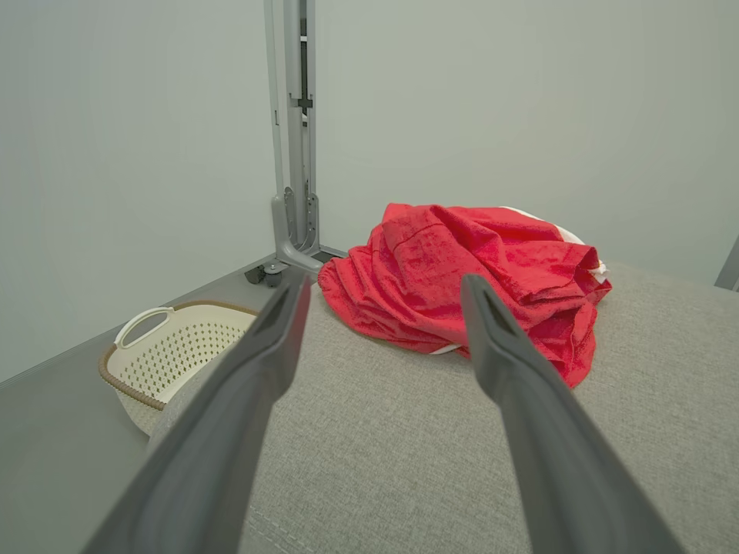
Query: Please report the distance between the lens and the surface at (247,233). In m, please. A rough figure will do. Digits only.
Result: 0.99
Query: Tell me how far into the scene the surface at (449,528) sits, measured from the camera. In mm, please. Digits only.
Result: 212
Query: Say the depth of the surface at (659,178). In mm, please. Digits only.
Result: 679
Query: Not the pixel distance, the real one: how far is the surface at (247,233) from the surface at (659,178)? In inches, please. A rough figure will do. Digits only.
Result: 36
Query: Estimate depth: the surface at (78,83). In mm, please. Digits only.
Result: 587
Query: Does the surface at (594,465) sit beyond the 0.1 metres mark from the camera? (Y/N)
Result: N.
